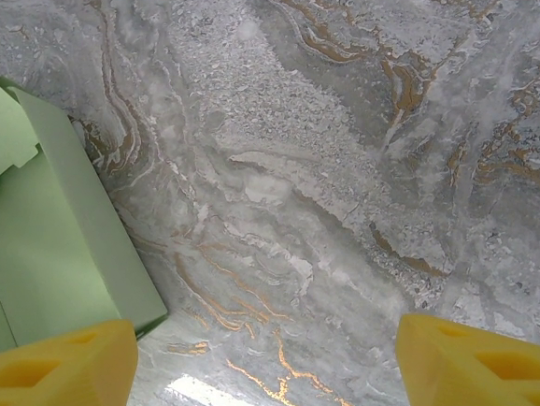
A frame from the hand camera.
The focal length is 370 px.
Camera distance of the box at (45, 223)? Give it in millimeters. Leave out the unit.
224
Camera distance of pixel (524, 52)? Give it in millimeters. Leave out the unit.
166
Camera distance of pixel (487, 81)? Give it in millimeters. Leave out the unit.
169
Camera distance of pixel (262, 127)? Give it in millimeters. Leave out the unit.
195
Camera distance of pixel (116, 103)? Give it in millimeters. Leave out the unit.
223
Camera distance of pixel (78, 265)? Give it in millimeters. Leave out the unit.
214
